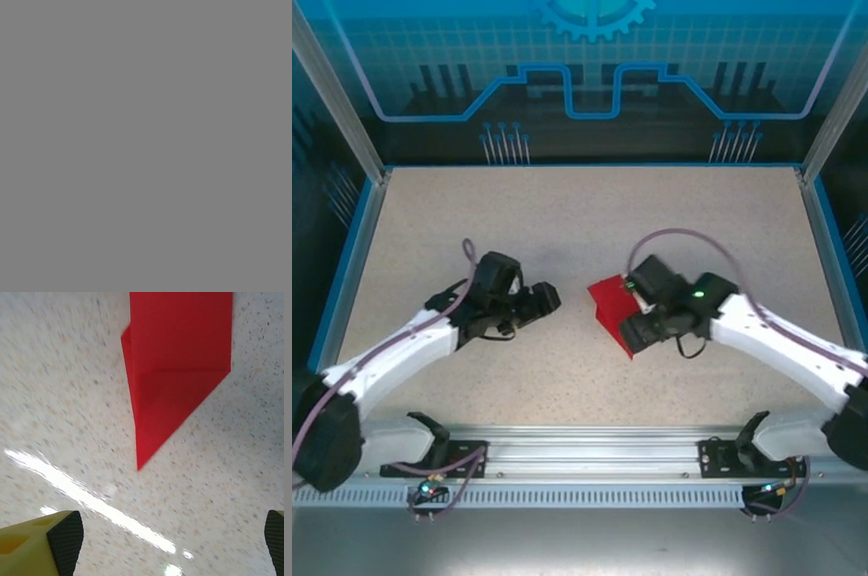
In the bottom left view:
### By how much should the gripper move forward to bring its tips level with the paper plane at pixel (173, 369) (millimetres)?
That'd be 151 mm.

